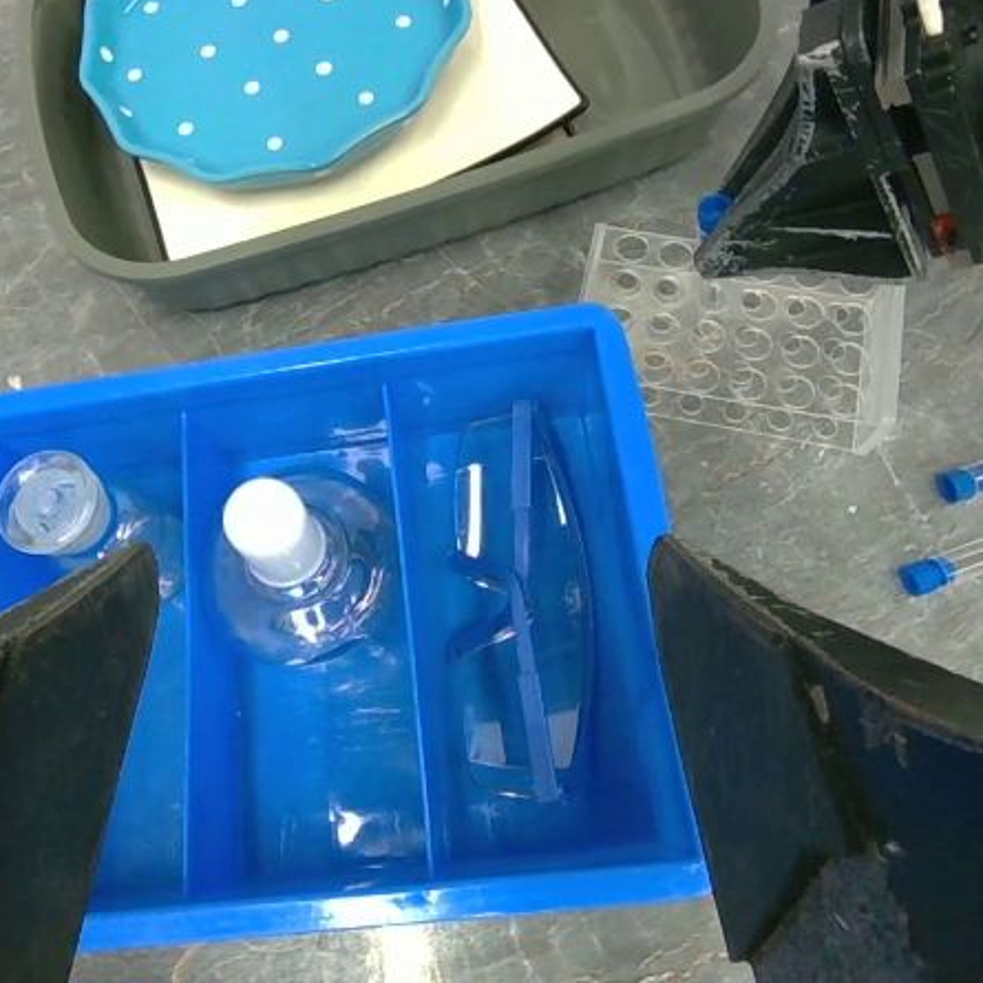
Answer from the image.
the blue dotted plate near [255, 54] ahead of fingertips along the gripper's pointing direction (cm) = 34.9
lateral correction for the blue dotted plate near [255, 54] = left
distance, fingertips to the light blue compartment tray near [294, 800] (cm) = 23.5
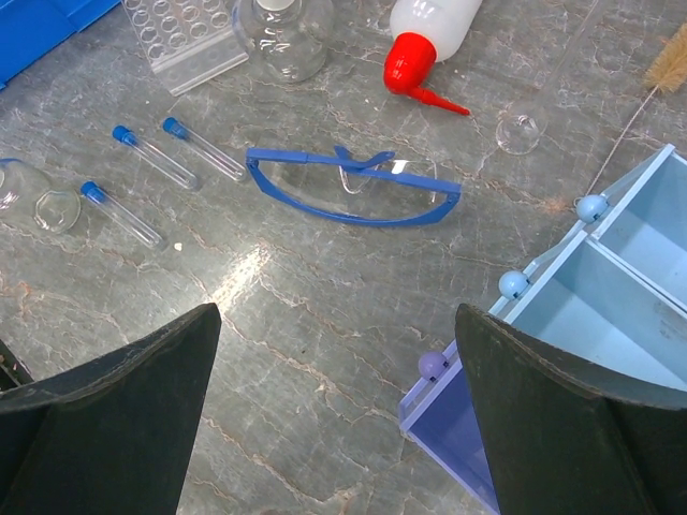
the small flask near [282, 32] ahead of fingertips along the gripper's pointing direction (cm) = 24.8
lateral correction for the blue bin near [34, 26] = left
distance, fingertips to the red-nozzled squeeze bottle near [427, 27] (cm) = 25.3
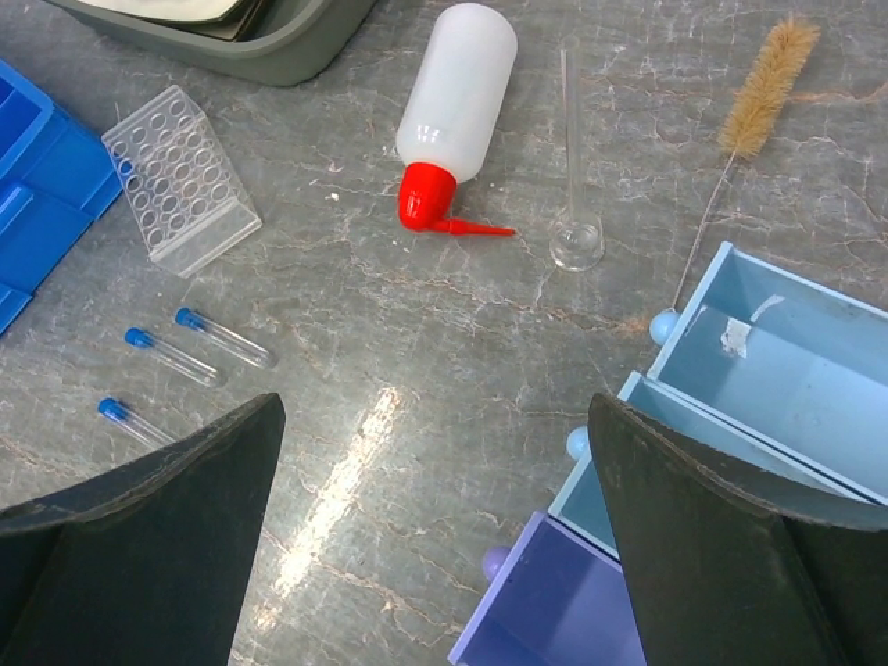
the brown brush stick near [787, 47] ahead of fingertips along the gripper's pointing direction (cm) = 25.8
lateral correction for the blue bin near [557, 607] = right
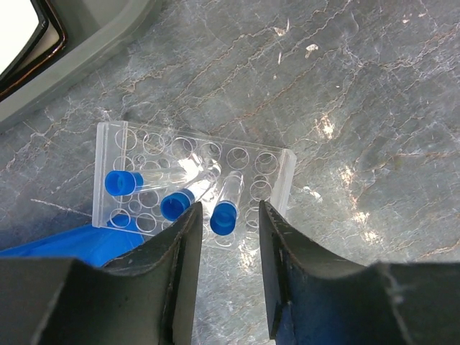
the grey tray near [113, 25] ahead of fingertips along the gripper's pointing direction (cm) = 6.9
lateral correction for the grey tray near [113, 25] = left
